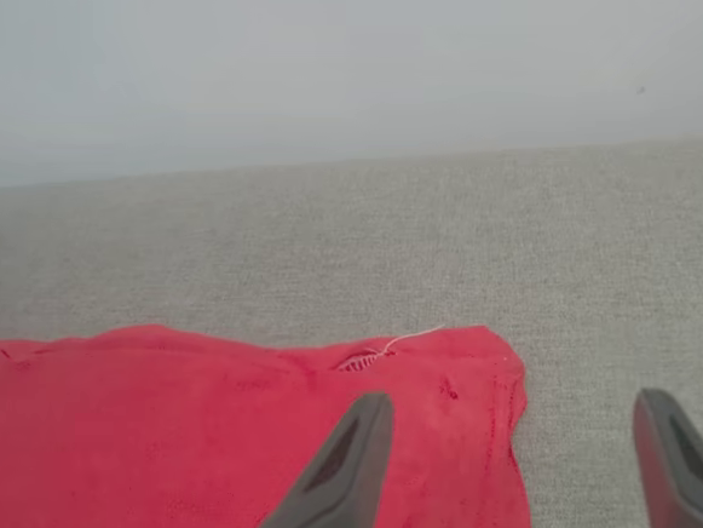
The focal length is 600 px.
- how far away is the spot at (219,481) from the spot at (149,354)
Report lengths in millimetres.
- Around 79 millimetres, point to point.
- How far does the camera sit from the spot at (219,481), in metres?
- 0.229 metres, roughly.
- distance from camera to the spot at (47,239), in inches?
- Looks like 15.6 inches.
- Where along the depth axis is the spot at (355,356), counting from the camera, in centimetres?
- Estimated at 25.2 centimetres.
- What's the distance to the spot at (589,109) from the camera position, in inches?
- I'd say 20.6 inches.
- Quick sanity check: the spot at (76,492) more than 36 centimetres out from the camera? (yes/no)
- no
